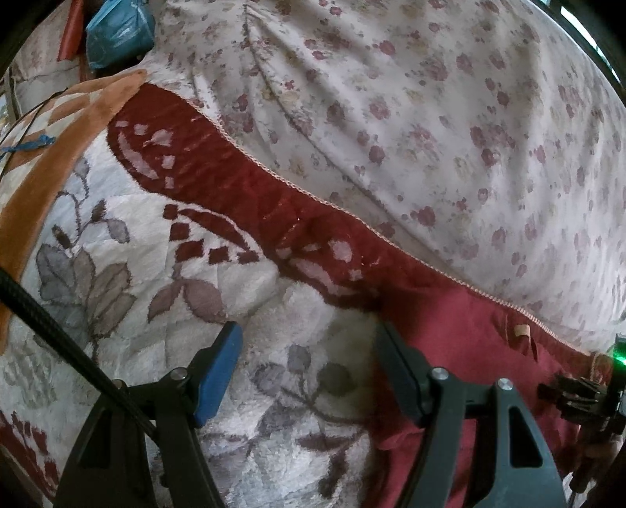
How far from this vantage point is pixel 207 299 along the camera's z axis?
0.182m

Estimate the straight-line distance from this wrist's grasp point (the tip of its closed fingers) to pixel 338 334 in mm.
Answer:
60

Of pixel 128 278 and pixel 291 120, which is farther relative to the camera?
pixel 291 120

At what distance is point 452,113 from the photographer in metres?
0.218

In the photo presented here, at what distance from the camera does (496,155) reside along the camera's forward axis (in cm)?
21.1

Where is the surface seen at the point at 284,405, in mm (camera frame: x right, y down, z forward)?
(-17, 93, 136)

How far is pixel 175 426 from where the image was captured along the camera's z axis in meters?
0.048

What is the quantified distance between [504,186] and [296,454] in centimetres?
34.9

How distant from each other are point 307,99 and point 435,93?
0.164m

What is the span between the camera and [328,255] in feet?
0.742

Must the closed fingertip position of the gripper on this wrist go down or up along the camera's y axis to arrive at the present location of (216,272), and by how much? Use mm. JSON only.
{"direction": "up", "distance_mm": 25}

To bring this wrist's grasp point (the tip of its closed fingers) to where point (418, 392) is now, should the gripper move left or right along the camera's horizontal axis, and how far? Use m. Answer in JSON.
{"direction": "right", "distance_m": 0.036}

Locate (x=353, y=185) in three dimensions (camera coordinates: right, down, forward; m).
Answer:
(0.052, -0.092, 0.276)

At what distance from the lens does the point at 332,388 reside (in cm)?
15.1

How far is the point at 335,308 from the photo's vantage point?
0.197 metres

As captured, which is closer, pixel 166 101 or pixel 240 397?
pixel 240 397

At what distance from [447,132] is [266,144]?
230mm

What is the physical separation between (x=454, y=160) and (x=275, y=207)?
8.77 inches

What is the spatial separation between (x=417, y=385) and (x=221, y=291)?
16.6 cm

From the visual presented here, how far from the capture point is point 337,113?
0.805 feet

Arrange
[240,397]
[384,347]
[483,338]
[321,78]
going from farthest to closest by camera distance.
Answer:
[321,78] > [483,338] > [240,397] > [384,347]

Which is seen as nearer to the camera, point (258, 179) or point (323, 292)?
point (323, 292)

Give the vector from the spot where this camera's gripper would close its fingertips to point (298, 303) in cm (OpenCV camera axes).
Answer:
(-0.9, -0.3, 5.2)

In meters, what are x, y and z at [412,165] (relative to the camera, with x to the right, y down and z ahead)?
(0.119, -0.112, 0.246)

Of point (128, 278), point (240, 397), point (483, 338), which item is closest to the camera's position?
point (240, 397)

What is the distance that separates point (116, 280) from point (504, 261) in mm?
451

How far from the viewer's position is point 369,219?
292 mm
